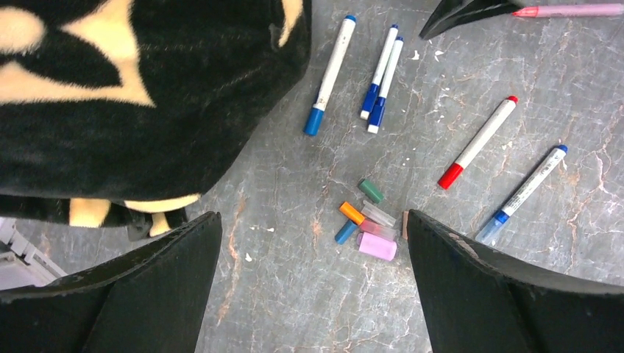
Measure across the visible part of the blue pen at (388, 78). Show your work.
Actual size ≈ 11.2 cm
Edge pixels: (371, 132), (402, 37)
Size in pixels = √((402 - 371)² + (132 - 37)²) = 100 px
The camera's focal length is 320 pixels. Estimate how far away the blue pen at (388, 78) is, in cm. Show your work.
Depth = focal length × actual size / size in pixels = 320 × 11.2 / 100 = 35.8 cm
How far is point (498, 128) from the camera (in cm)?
34.9
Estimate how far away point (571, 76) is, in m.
0.336
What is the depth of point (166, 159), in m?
0.259
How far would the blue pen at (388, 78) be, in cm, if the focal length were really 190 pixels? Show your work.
Depth = focal length × actual size / size in pixels = 190 × 11.2 / 100 = 21.3 cm
